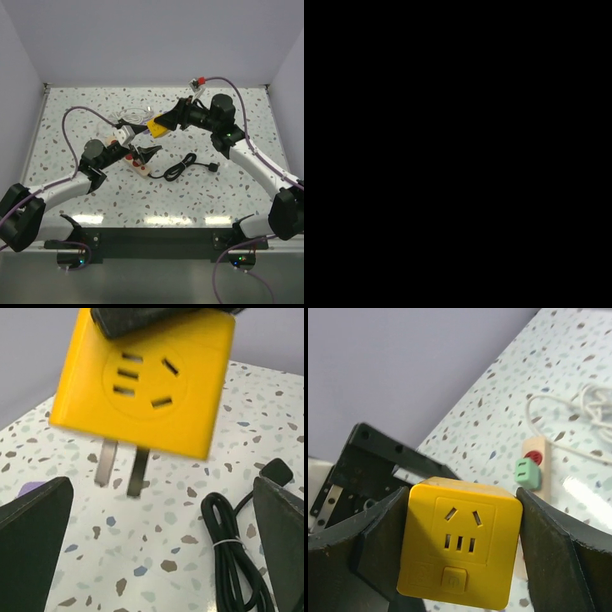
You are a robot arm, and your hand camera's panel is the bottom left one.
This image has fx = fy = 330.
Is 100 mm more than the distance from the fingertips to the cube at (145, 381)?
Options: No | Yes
Yes
